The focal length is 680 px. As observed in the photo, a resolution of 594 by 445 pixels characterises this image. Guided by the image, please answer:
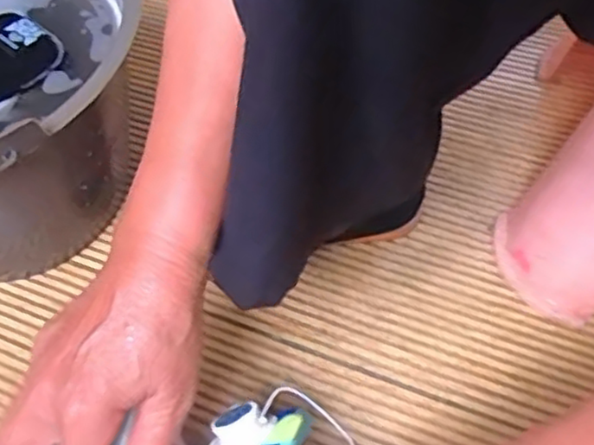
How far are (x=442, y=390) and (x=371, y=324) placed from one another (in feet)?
0.21

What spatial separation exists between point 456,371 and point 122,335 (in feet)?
0.85

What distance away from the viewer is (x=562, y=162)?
459 mm

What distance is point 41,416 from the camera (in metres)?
0.31

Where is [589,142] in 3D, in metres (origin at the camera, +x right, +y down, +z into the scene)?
(0.175, -0.049, 0.430)

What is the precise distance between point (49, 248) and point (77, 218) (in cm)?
3.1

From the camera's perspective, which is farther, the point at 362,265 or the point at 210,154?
the point at 362,265

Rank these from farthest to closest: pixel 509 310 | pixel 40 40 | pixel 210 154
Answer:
1. pixel 509 310
2. pixel 40 40
3. pixel 210 154

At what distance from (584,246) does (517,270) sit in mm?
63

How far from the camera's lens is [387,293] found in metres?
0.51

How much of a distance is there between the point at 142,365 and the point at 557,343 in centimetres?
30.5

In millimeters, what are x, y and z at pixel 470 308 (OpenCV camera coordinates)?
(123, 62, 505)

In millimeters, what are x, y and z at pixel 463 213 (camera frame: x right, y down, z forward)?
(128, -7, 550)

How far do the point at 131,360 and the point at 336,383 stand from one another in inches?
7.94

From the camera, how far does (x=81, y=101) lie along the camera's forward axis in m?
0.39

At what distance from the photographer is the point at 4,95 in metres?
0.43

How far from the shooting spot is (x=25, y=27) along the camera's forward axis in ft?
1.50

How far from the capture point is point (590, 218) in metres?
0.44

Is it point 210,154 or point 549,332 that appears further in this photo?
point 549,332

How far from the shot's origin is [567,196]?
452 millimetres

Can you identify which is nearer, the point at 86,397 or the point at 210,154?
the point at 86,397

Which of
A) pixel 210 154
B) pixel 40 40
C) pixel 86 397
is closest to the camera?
pixel 86 397

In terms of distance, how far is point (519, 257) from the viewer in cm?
50.4
